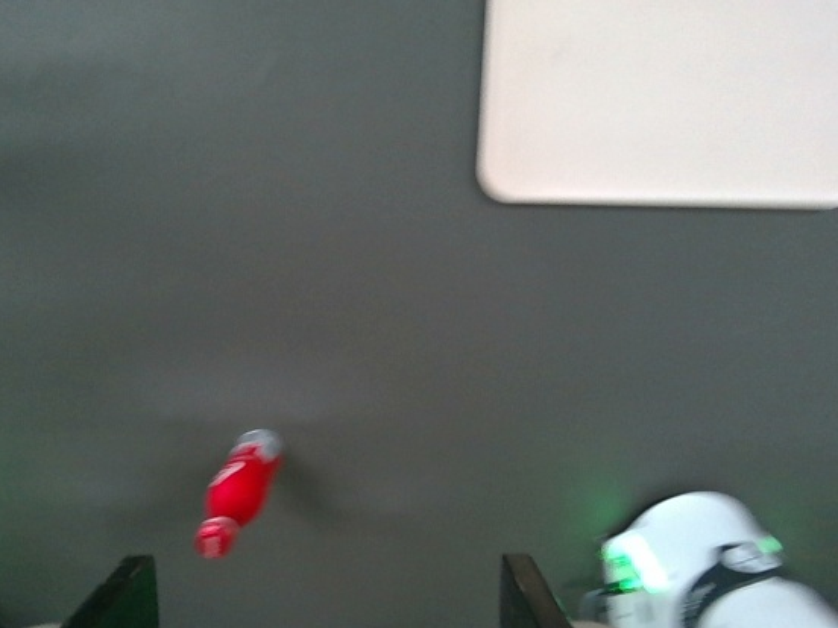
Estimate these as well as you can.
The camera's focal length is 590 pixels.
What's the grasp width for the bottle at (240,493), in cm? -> about 5.3 cm
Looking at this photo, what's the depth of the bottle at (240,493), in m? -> about 0.543 m
